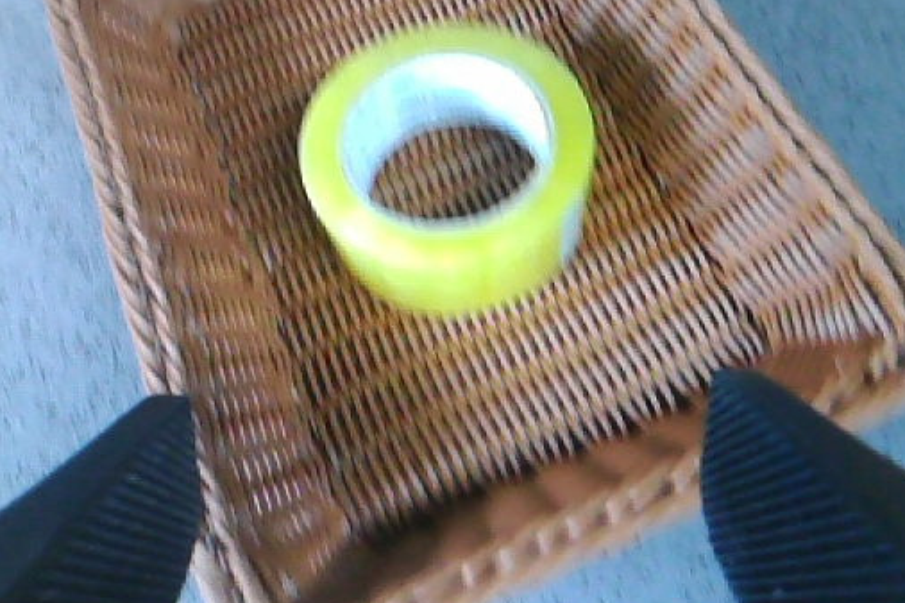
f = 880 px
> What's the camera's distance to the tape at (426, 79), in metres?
0.344 m
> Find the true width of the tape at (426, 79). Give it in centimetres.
10.4 cm
